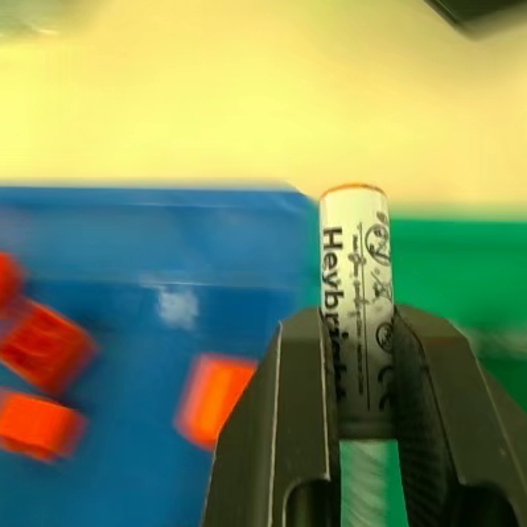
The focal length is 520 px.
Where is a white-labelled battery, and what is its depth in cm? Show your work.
Location: (357, 284)
Edge pixels: (355, 184), (359, 436)
Apparent size = √((359 − 355)² + (436 − 184)²) = 252 px
True size ≈ 4.4 cm
Depth = focal length × true size ÷ apparent size = 520 × 4.4 ÷ 252 = 9.1 cm
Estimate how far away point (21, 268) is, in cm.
25.9
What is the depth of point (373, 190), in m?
0.095
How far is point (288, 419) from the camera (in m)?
0.064
